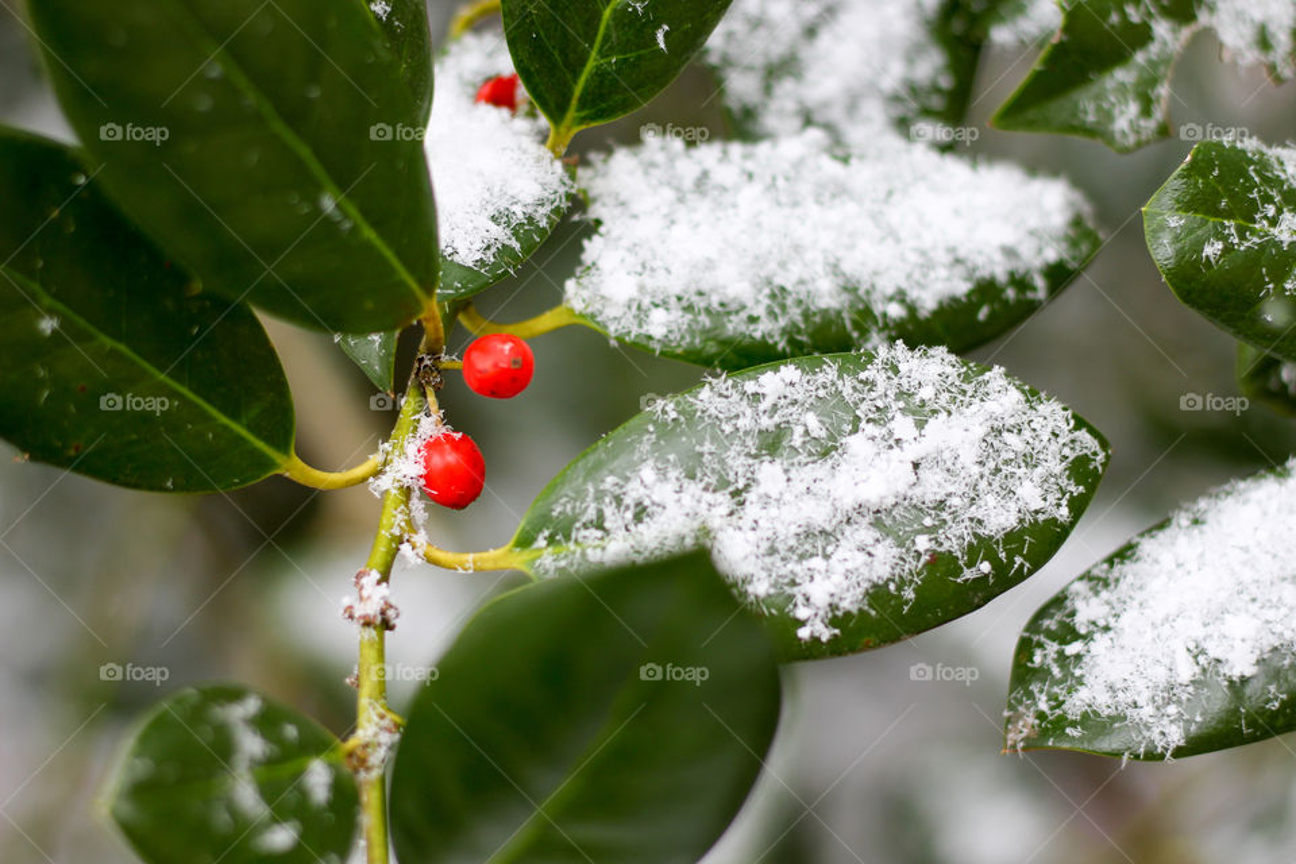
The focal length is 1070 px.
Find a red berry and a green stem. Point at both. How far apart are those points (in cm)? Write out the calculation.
Red berry: at (452, 470), depth ≈ 10.8 cm
Green stem: at (521, 327), depth ≈ 12.1 cm
Gap across the image ≈ 1.7 cm
Depth gap = 12.1 - 10.8 = 1.3 cm
Straight-line distance = √(gap across the image² + depth gap²) = √(1.7² + 1.3²) = 2.1 cm
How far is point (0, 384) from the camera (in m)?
0.094
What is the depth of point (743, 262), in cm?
11.5
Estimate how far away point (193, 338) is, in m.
0.101
